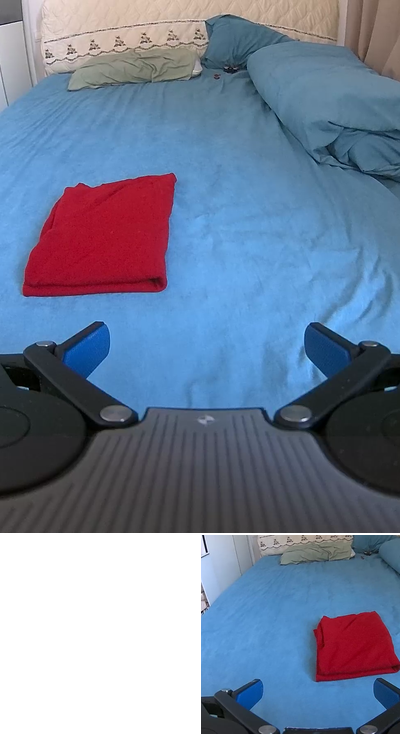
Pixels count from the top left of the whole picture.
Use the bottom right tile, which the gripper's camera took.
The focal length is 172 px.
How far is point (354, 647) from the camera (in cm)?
46.7
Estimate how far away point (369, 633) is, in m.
0.500
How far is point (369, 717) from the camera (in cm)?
32.4
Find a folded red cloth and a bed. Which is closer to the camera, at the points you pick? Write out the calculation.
Folded red cloth: at (354, 645), depth ≈ 47.3 cm
Bed: at (251, 619), depth ≈ 66.9 cm
Compare the depths: 47.3 < 66.9
Closer to the camera: folded red cloth
